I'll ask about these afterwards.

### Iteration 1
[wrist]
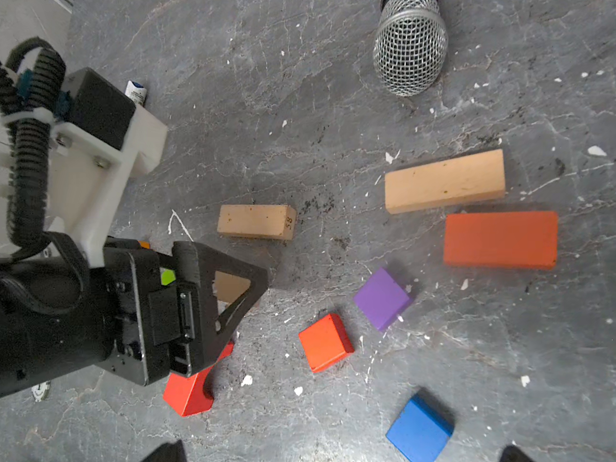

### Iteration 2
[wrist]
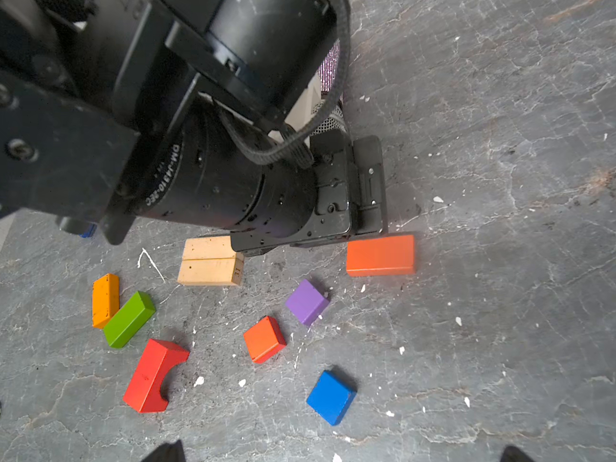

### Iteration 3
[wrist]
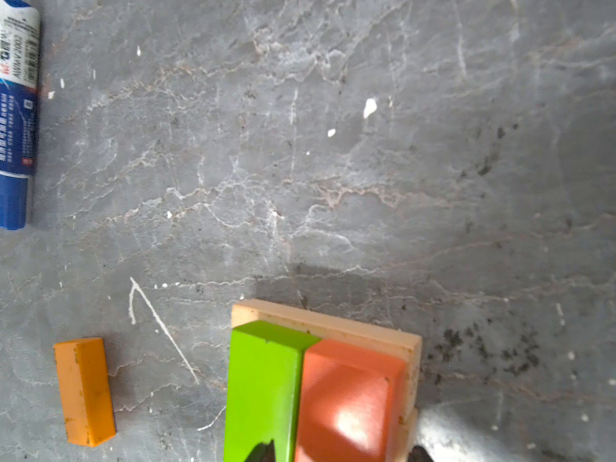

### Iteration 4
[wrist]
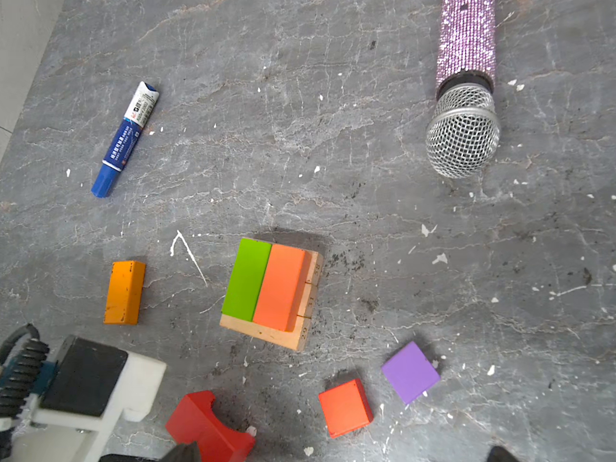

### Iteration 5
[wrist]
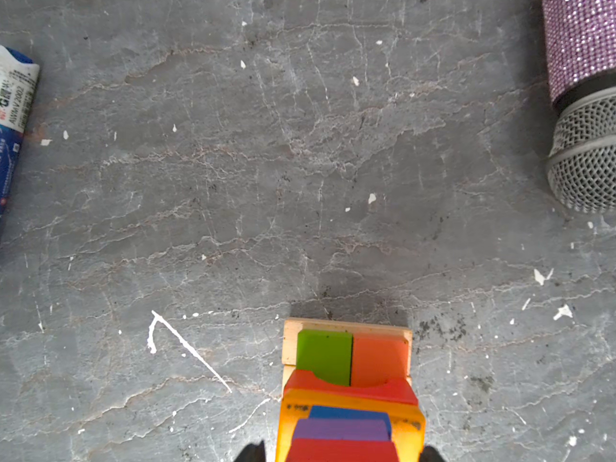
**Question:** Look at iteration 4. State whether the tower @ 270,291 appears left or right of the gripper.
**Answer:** Left.

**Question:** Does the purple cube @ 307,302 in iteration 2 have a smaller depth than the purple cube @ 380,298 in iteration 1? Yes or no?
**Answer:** No.

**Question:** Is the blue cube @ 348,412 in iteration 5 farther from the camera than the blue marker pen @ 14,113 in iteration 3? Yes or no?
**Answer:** No.

